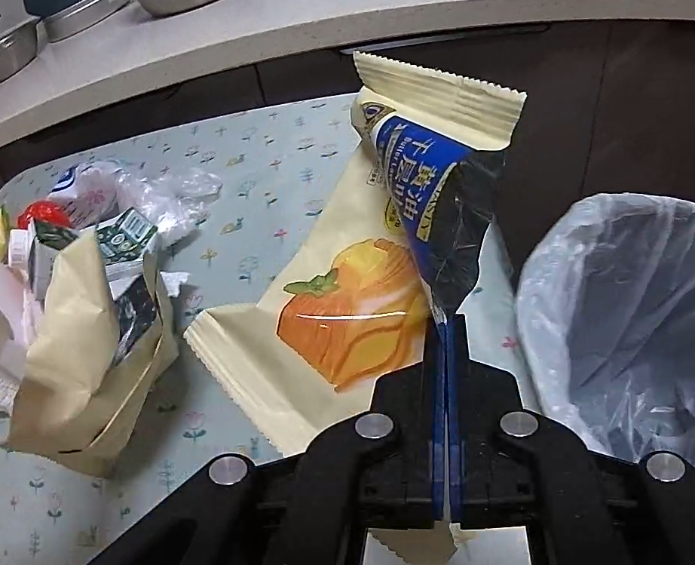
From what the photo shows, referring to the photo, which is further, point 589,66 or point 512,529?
point 589,66

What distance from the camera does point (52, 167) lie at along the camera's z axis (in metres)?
0.555

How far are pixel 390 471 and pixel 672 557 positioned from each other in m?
0.048

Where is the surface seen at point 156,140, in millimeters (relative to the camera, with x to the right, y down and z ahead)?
(-239, -160, 519)

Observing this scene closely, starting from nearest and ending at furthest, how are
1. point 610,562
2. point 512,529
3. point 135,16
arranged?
point 610,562
point 512,529
point 135,16

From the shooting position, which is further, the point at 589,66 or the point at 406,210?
the point at 589,66

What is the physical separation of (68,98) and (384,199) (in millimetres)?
610

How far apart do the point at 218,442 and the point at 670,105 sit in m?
0.824

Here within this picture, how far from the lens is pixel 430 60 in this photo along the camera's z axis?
0.563m

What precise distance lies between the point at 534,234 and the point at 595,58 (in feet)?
1.230

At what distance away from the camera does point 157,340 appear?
0.853 feet

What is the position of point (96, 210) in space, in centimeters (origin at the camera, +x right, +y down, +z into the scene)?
(-23.7, -5.7, 38.9)

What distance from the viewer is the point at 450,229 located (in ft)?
0.358

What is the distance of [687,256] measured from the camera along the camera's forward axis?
12.61 inches

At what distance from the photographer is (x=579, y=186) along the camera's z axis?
2.503 feet

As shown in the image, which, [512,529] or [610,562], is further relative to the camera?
[512,529]

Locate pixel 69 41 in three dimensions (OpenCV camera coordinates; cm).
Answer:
(-60.6, -45.1, 74.8)

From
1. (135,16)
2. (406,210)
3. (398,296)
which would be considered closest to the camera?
(406,210)

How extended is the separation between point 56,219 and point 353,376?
0.342 m

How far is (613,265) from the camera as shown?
0.347 m

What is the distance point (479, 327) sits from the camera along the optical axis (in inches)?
11.03

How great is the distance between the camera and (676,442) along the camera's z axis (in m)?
0.383

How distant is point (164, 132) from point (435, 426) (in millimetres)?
547
